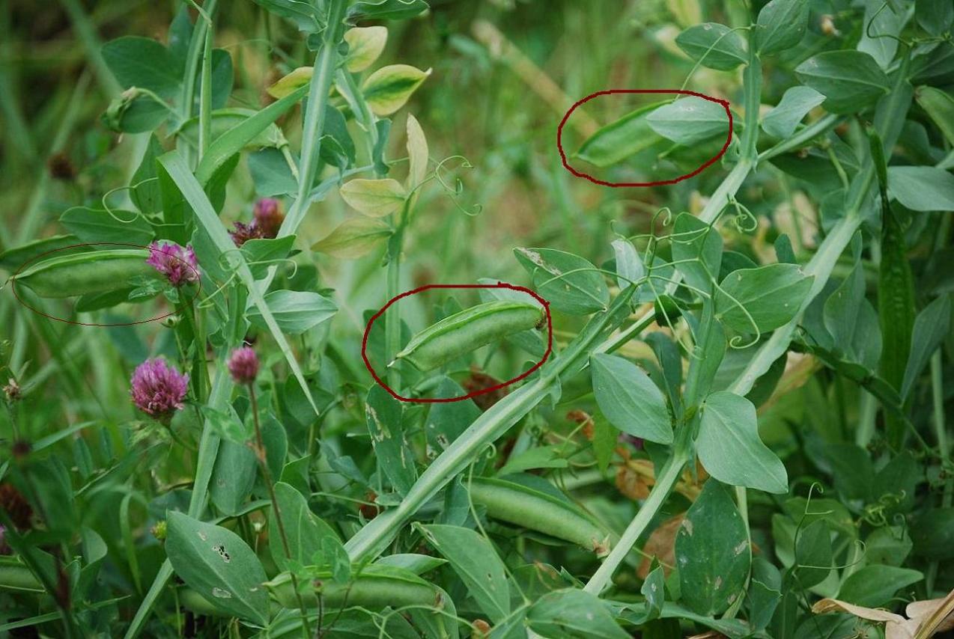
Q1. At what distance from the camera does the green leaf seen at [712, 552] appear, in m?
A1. 0.605 m

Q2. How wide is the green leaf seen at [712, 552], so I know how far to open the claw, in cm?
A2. 3.3 cm

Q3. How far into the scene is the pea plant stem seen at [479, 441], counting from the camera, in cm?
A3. 59.2 cm

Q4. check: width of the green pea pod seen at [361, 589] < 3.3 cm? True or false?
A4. true

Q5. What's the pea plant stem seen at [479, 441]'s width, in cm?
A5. 1.0 cm

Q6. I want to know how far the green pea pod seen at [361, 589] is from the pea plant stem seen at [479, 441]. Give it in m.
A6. 0.081 m

